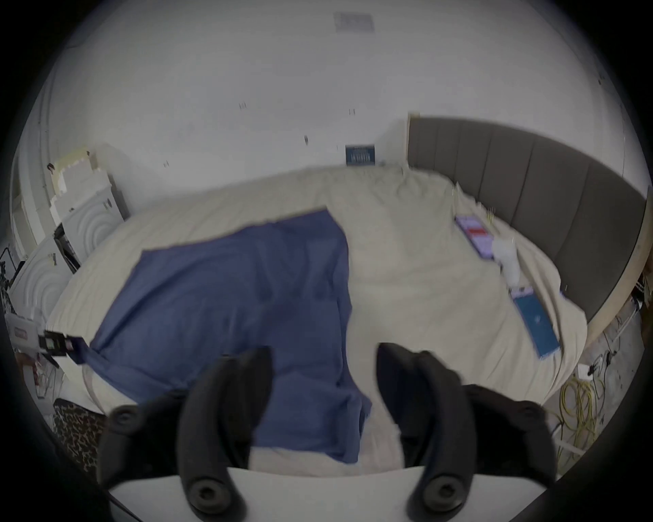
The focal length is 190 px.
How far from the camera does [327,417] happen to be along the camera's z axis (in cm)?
15.4

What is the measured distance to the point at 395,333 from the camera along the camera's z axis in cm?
23.6

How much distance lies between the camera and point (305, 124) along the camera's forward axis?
2.957 ft

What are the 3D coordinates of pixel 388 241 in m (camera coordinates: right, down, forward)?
(0.128, -0.041, 0.384)

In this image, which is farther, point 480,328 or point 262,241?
point 262,241

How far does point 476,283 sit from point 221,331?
42.5cm

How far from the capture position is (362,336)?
0.24m

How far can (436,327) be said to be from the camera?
232 mm

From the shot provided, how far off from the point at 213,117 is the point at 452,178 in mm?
1272

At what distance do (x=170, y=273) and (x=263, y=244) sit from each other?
236 millimetres

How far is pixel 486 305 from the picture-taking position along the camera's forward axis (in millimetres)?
238

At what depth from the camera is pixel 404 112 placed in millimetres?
852

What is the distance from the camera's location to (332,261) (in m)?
0.34

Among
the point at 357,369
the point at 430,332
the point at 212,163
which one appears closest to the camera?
the point at 357,369

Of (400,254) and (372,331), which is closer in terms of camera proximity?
(372,331)

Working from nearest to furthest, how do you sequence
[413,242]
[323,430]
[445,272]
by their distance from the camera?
[323,430] < [445,272] < [413,242]

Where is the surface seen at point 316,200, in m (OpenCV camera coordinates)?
(-0.032, -0.186, 0.569)

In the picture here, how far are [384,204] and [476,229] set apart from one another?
0.859 feet

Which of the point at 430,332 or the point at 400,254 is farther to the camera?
the point at 400,254

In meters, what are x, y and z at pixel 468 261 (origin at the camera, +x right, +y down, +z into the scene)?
(0.280, 0.000, 0.316)

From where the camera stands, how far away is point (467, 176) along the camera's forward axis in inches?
19.27

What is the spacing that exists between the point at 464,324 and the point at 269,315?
283 mm

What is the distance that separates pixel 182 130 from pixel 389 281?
1.42m
